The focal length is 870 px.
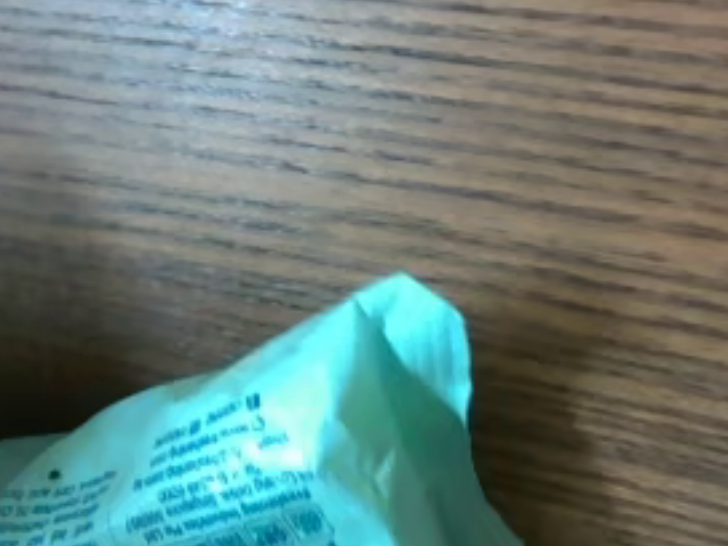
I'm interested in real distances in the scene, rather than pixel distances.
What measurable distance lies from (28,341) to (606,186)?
91 mm

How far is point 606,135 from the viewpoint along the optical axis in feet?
0.337

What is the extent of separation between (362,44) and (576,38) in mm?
27

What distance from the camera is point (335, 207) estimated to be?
11.6 cm

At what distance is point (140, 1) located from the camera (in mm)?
122

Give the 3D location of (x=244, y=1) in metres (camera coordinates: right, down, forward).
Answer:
(-0.015, -0.035, 0.116)

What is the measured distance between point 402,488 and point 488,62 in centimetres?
5.4

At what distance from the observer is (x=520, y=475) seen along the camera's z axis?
11.3 cm

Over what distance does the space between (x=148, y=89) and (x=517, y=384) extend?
0.211ft

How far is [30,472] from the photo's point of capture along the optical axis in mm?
110

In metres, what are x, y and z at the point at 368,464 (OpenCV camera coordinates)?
(0.000, 0.018, 0.079)

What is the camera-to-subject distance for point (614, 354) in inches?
4.19

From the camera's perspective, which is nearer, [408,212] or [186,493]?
[186,493]

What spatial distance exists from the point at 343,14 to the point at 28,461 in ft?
0.230

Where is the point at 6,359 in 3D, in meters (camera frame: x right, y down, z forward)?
(-0.057, 0.014, 0.141)

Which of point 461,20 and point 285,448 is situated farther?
point 461,20

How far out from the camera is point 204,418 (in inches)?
3.55

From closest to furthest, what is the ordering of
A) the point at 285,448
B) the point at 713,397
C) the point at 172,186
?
the point at 285,448
the point at 713,397
the point at 172,186

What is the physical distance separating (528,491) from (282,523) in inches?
1.71

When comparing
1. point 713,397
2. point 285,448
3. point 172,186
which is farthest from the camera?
point 172,186

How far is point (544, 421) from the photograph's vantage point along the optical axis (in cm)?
11.1

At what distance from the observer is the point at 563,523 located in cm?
11.2

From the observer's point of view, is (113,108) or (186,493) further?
(113,108)
